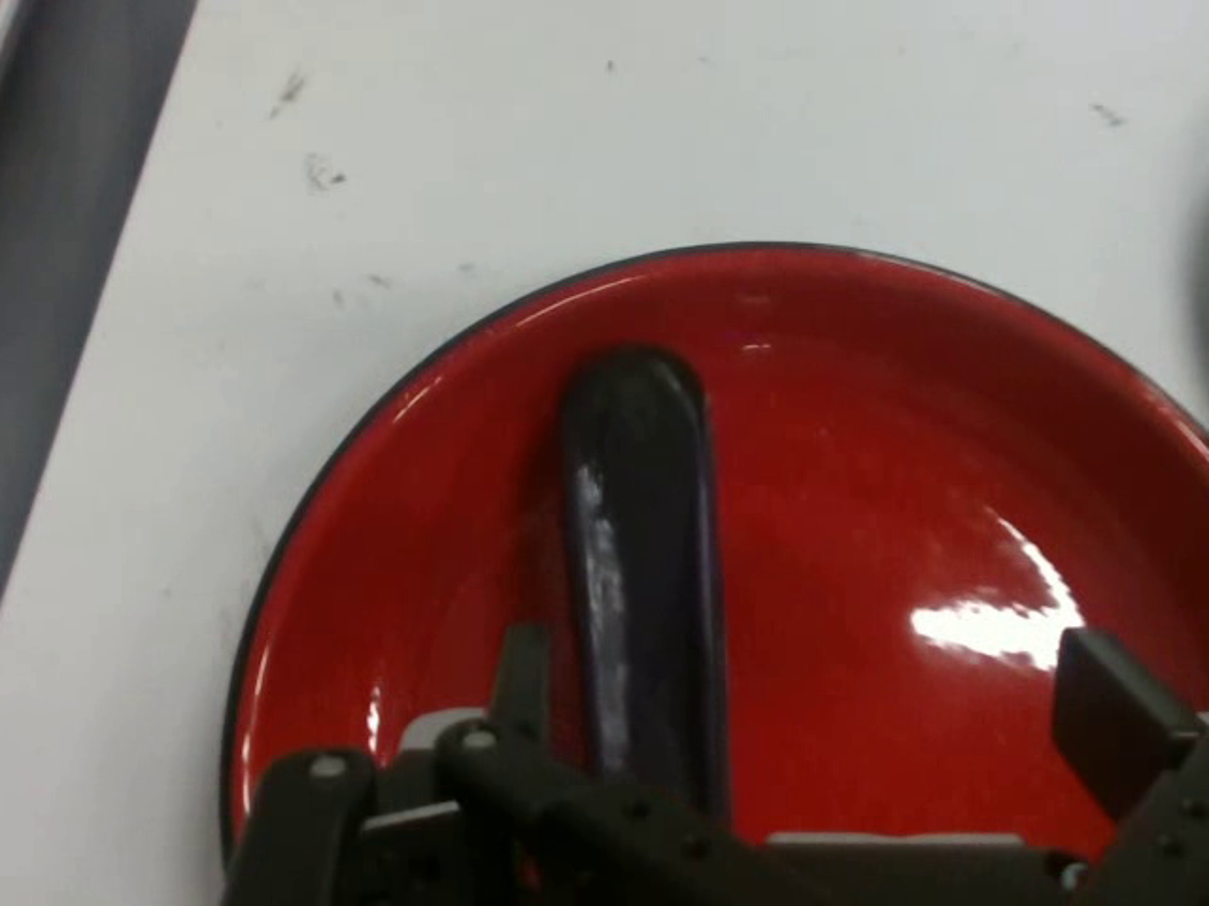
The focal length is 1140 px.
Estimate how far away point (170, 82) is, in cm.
37.5
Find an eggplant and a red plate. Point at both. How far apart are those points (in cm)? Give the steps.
Eggplant: at (639, 550), depth ≈ 27.0 cm
Red plate: at (909, 436), depth ≈ 30.6 cm
Gap across the image ≈ 7.8 cm
Depth gap = 30.6 - 27.0 = 3.6 cm
Distance = √(gap across the image² + depth gap²) = √(7.8² + 3.6²) = 8.6 cm
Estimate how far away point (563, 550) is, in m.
0.29
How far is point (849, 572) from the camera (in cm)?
29.5
